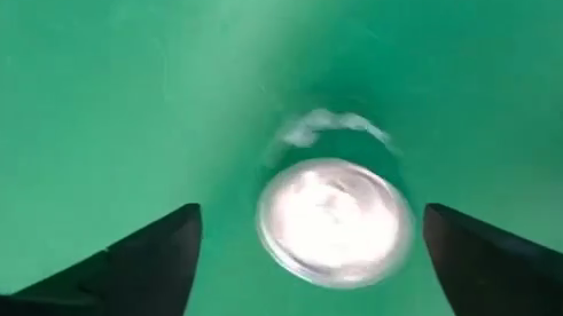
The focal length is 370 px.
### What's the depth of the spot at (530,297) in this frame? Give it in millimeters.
68 mm

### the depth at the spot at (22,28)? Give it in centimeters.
25.6 cm

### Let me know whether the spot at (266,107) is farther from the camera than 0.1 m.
Yes

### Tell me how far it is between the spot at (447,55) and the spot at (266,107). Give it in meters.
0.122 m

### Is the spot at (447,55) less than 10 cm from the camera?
No

